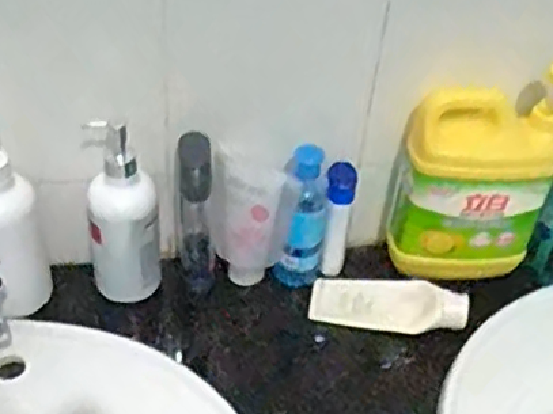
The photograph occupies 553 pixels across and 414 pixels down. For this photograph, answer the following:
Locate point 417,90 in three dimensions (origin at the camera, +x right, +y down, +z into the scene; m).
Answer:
(0.134, -0.111, 0.738)

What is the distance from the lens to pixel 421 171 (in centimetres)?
73.4

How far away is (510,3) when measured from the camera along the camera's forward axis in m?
0.698

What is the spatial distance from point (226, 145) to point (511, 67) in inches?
11.09

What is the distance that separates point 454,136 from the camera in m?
0.721

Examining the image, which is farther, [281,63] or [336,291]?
[336,291]

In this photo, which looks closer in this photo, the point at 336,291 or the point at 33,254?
the point at 33,254

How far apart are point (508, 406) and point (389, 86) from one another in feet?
1.036

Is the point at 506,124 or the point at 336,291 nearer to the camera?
the point at 506,124

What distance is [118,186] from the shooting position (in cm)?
69.9

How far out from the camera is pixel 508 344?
2.483 ft

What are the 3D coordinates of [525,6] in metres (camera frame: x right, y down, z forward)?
(0.224, -0.181, 0.702)

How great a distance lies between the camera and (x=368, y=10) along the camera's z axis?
671 mm

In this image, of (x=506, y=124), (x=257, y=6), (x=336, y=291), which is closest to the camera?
(x=257, y=6)

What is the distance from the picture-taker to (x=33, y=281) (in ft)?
2.384

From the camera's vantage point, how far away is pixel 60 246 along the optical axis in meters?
0.792

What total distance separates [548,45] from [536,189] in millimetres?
136

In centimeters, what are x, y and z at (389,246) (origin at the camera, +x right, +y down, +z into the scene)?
(11.7, 4.1, 80.4)

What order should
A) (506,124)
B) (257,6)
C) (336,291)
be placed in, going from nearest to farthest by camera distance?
(257,6)
(506,124)
(336,291)

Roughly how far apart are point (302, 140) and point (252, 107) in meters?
0.063

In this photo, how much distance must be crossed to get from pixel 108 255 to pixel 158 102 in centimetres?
15.7

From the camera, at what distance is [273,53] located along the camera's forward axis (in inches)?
27.08

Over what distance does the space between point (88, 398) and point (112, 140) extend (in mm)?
230
